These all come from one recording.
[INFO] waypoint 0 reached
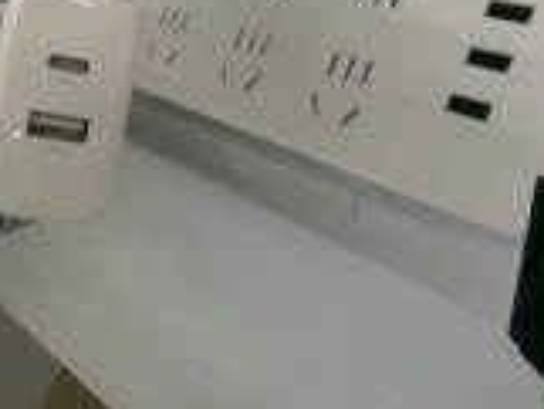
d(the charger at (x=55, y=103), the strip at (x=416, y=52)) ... 12.5 centimetres
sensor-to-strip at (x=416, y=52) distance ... 22.7 centimetres
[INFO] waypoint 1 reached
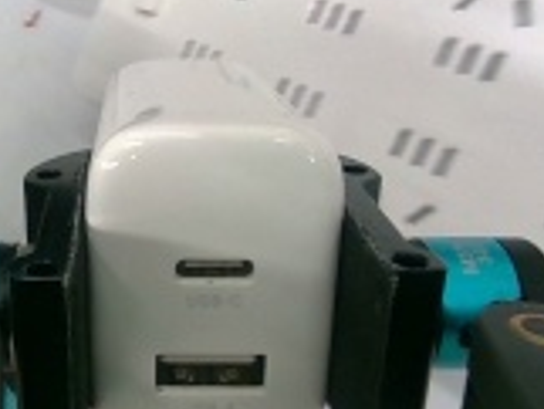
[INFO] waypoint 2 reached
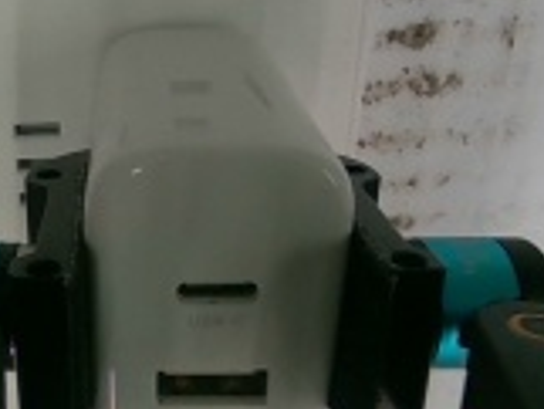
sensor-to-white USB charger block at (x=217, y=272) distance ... 8.1 centimetres
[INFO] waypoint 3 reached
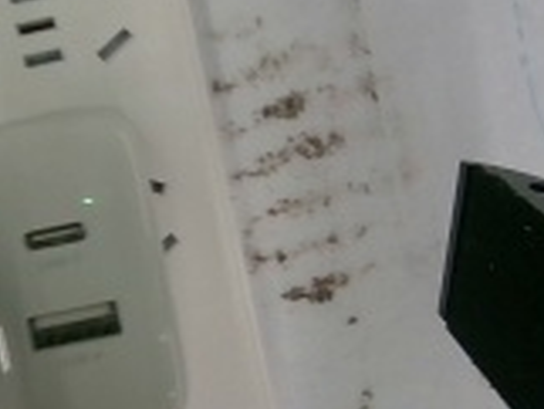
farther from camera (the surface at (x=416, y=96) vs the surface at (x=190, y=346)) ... The surface at (x=416, y=96)
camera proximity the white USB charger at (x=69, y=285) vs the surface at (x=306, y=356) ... The white USB charger at (x=69, y=285)
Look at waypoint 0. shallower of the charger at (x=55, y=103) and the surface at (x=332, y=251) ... The charger at (x=55, y=103)
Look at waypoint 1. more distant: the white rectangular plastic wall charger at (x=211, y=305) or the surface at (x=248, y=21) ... The surface at (x=248, y=21)
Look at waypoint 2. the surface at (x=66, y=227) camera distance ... 8.2 centimetres
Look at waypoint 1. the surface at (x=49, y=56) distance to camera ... 32.9 centimetres
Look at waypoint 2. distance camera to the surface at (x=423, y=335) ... 8.4 centimetres
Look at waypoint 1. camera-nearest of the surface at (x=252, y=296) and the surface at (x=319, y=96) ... The surface at (x=252, y=296)
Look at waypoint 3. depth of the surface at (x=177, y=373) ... 14.7 centimetres
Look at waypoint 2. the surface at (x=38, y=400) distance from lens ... 7.9 centimetres
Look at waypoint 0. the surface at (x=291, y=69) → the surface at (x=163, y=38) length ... 6.4 centimetres
